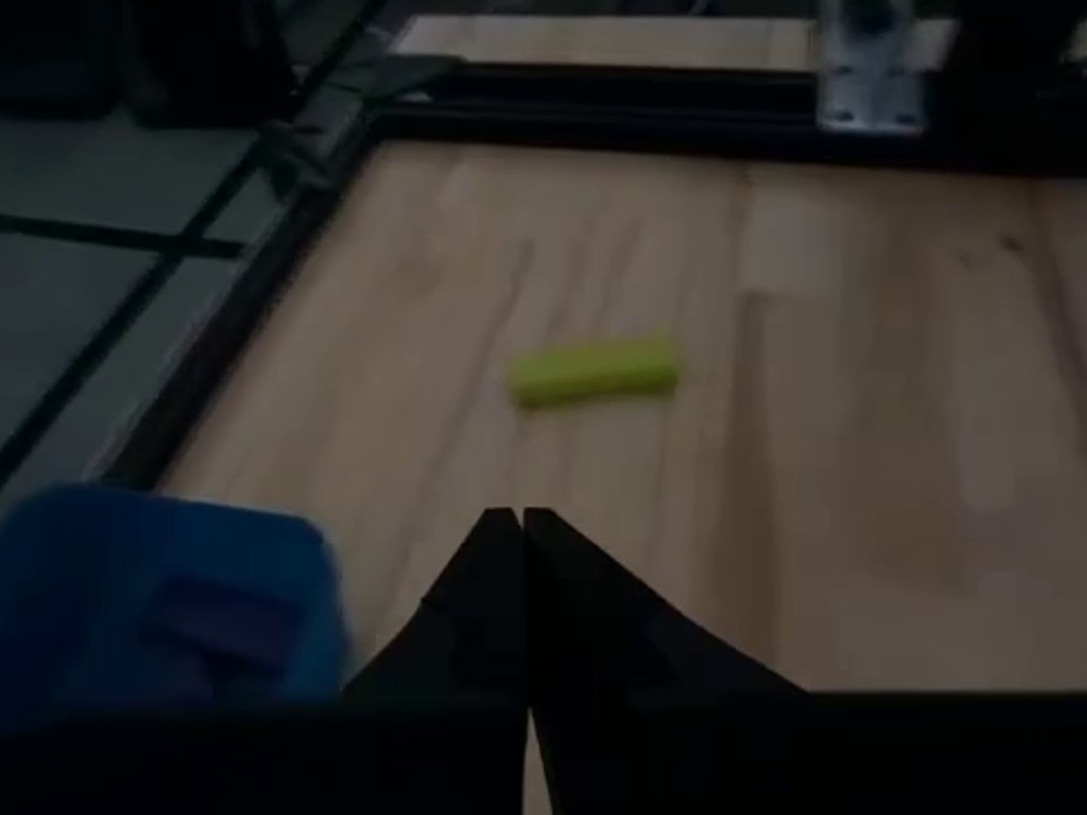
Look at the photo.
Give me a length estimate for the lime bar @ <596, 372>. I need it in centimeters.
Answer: approx. 7.8 cm
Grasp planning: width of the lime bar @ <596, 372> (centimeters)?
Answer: approx. 2.7 cm
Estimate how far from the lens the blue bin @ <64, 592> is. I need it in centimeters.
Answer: approx. 28.5 cm
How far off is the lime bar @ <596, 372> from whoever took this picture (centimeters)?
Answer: approx. 33.7 cm
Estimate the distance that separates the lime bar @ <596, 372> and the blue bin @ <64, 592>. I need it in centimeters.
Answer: approx. 24.1 cm
